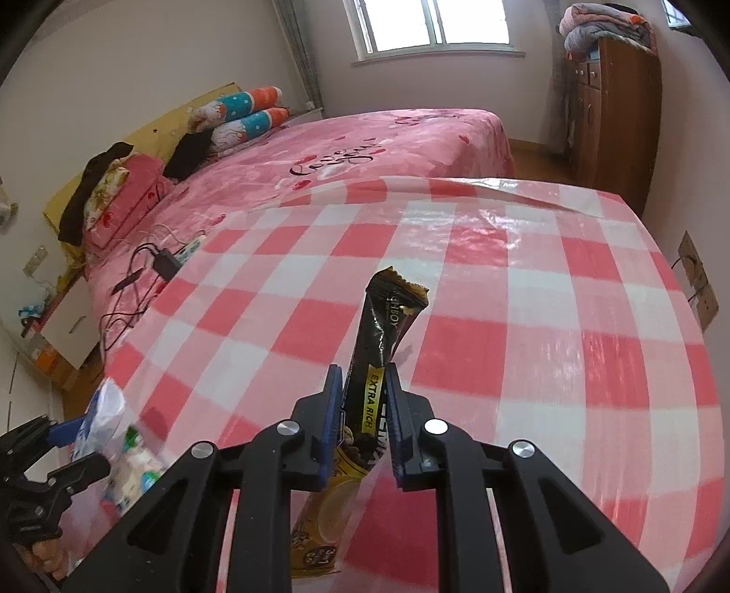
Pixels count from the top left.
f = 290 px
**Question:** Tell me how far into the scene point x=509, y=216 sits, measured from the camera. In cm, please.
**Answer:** 26.1 cm

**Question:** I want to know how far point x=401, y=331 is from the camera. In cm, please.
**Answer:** 12.1 cm

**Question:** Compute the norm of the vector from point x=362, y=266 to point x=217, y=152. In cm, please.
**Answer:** 192.1 cm

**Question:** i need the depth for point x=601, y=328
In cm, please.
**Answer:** 15.1 cm

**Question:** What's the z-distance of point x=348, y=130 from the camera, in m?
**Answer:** 1.142 m

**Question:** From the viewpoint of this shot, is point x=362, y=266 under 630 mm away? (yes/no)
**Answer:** yes

